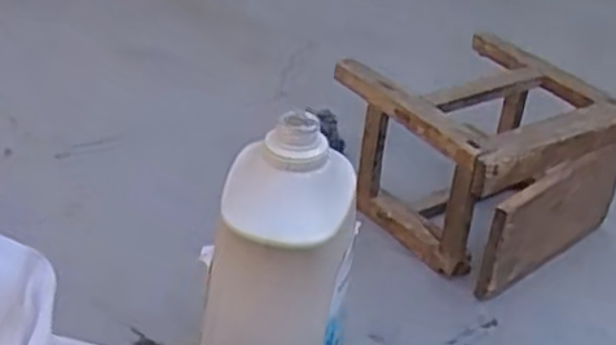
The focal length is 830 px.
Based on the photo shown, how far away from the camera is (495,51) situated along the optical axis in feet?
3.920

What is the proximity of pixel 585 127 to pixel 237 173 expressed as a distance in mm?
508

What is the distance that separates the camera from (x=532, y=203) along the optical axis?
96.3 centimetres

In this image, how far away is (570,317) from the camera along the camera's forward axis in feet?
3.299

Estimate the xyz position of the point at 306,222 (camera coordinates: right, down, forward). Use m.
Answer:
(-0.001, 0.041, 0.687)

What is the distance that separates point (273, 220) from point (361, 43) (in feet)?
3.964

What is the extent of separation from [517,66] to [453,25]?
73.1 centimetres

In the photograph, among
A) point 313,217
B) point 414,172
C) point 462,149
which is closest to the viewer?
point 313,217

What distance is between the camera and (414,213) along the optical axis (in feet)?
3.638

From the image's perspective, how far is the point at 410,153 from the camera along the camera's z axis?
50.75 inches

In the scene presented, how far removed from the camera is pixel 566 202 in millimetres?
1034

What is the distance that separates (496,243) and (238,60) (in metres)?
0.770

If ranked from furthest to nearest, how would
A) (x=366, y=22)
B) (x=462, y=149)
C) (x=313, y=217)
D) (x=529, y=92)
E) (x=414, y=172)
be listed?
(x=366, y=22), (x=414, y=172), (x=529, y=92), (x=462, y=149), (x=313, y=217)

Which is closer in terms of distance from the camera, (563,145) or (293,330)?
(293,330)

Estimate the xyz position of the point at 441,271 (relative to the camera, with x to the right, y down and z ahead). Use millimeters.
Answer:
(169, 126, 1047)

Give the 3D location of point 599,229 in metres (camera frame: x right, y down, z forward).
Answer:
(0.412, 0.080, 1.157)

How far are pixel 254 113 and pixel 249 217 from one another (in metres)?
0.825

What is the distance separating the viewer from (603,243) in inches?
44.89

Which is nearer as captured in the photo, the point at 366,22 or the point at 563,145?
the point at 563,145

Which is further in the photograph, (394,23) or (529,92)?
(394,23)

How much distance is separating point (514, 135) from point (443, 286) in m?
0.211

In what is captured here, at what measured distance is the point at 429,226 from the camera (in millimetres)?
1079

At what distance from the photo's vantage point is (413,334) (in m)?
0.961
